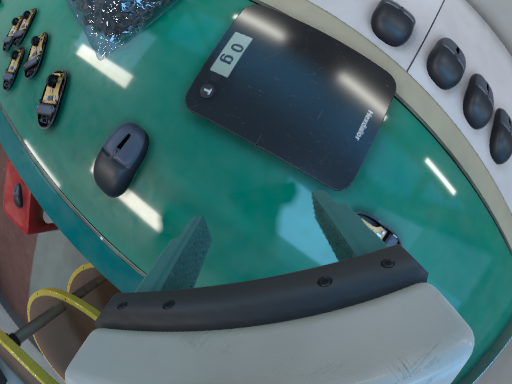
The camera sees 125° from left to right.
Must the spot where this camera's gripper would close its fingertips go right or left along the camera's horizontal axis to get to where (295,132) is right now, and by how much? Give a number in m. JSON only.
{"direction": "right", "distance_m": 0.040}

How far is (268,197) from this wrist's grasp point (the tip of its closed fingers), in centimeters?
9.3

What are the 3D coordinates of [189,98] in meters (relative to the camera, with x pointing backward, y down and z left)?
(-0.250, -0.108, 0.077)

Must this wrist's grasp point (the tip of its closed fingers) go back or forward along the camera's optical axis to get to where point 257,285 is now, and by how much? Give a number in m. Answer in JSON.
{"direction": "back", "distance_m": 0.115}

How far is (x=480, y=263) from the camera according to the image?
27.0cm

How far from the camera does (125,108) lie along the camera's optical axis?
27.2 centimetres

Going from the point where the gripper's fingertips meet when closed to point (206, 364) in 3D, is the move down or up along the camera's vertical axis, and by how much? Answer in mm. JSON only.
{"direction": "down", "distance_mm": 19}

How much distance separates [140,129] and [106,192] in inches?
3.76

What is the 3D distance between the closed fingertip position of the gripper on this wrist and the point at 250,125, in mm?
115

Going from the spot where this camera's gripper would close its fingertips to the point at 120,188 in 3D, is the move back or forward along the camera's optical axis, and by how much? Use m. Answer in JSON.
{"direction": "forward", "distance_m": 0.083}

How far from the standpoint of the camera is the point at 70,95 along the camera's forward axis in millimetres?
273

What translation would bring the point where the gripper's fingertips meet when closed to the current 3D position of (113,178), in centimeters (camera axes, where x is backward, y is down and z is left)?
(-7.2, -3.7, 18.1)

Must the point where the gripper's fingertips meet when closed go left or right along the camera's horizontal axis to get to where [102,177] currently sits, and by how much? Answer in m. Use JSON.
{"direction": "left", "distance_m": 0.201}

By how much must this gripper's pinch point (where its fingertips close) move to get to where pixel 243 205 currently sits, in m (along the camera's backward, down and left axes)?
(-0.093, -0.004, 0.018)

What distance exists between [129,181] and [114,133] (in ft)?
0.219

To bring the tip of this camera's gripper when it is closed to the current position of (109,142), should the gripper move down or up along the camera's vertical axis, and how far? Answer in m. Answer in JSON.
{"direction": "up", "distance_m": 0.084}

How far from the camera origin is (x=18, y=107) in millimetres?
280

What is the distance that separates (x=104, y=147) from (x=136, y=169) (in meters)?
0.054

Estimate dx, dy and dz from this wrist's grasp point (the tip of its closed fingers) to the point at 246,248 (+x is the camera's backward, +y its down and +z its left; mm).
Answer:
(-99, 49, 15)

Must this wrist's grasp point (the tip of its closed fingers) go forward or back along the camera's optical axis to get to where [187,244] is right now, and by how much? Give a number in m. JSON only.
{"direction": "back", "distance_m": 0.045}
